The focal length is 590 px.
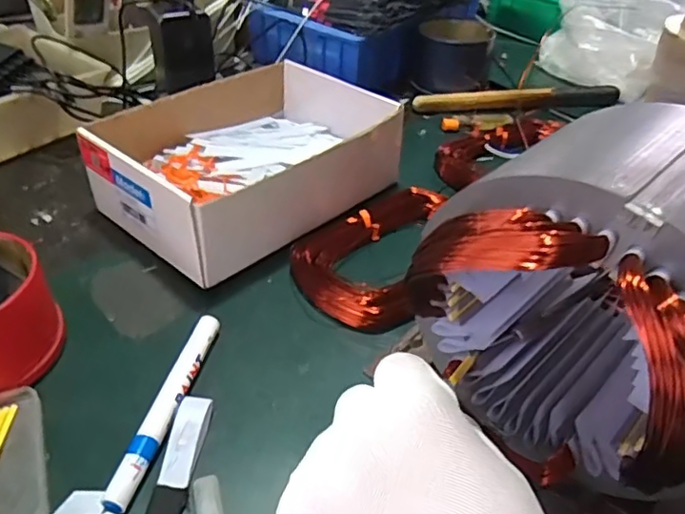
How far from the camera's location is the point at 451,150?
0.63 m

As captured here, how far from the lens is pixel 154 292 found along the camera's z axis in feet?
1.50

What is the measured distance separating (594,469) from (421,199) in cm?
32.5

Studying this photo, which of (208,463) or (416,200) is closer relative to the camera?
(208,463)

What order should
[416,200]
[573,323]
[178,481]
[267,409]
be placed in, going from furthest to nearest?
[416,200] → [267,409] → [178,481] → [573,323]

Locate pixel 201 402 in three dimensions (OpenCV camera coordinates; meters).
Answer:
(-0.089, 0.092, 0.367)

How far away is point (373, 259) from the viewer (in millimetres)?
514

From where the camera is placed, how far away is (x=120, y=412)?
1.240ft

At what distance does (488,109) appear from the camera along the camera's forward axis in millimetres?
733

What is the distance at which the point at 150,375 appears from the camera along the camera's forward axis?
0.40 m

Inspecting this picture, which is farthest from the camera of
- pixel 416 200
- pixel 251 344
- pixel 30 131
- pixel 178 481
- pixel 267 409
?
pixel 30 131

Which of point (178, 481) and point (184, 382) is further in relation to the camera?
point (184, 382)

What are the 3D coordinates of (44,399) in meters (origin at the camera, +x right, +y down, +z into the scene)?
(-0.191, 0.091, 0.373)

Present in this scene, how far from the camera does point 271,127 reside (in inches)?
24.75

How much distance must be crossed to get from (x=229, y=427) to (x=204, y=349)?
2.53 inches

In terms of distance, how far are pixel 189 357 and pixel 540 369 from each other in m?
0.23

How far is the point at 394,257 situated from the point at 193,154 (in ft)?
0.70

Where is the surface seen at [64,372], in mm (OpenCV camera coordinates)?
(-186, 77, 389)

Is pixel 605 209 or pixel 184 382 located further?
pixel 184 382

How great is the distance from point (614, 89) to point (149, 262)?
0.62 meters

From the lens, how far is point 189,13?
1.940ft

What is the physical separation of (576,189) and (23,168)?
1.880 feet

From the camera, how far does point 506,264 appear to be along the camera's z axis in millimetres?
217
